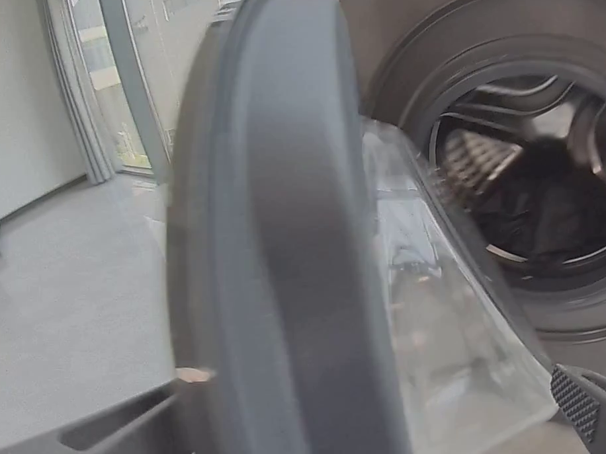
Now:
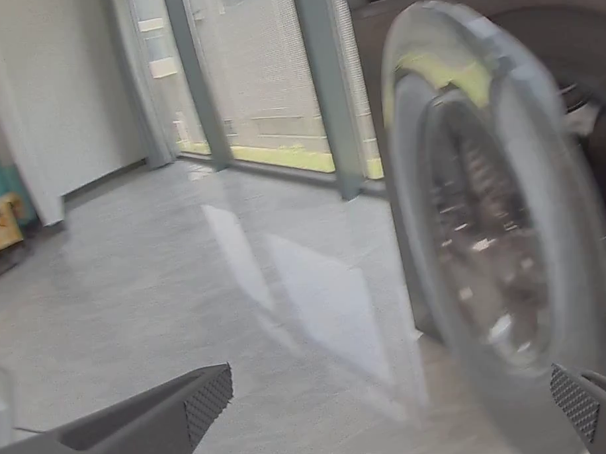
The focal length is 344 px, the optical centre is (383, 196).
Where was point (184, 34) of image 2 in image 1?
[123, 43]
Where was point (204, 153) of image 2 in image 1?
[146, 167]
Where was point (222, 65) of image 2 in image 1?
[163, 72]
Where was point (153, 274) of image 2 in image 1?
[92, 305]
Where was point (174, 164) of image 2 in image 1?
[114, 179]
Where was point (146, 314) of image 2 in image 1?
[86, 351]
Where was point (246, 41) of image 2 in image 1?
[187, 47]
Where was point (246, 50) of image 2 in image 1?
[187, 56]
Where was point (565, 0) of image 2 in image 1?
out of view
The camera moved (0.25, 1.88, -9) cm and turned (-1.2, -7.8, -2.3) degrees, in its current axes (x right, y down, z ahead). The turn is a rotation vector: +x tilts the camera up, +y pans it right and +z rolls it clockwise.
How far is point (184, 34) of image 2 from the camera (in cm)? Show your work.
Same point in image 1: (123, 43)
Lens distortion: too large to triangulate
Depth by eye ≈ 207.8 cm
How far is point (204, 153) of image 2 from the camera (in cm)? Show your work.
Same point in image 1: (146, 167)
Lens distortion: too large to triangulate
Depth by eye ≈ 280.0 cm
